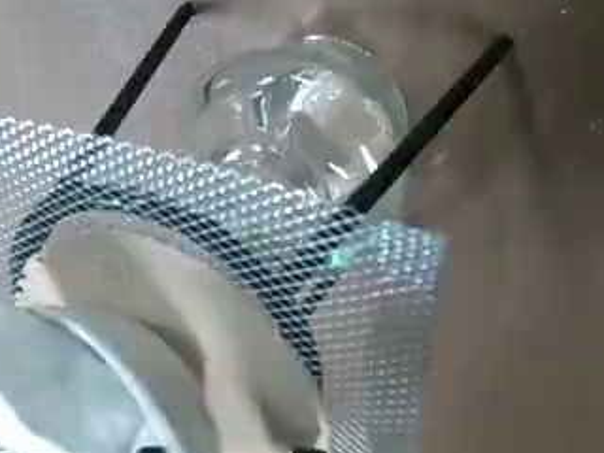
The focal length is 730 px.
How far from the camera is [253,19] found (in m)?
0.254

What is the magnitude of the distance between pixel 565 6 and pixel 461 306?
123 millimetres

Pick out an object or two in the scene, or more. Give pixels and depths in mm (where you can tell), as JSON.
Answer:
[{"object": "crucible", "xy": [29, 376], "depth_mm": 146}, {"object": "square wire mesh", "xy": [376, 340]}, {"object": "clear glass vessel", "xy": [304, 116]}]

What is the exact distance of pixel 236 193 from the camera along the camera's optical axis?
0.439 feet

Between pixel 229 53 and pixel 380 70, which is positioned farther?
pixel 229 53

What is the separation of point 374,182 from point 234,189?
0.055 metres

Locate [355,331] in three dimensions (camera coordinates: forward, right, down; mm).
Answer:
(143, 10, 20)

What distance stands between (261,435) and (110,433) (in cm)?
3.3

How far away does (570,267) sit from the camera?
26.3cm

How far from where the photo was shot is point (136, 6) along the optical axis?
26.9 centimetres

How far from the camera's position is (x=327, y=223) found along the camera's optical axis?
0.131 meters

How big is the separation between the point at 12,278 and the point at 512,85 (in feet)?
0.524

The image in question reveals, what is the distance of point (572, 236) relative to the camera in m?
0.256

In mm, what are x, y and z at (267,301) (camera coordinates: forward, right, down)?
(145, -7, 15)

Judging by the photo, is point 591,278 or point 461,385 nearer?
point 591,278

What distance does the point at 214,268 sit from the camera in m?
0.145

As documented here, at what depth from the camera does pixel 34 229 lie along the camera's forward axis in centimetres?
15.7

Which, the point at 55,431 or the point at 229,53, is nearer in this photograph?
the point at 55,431
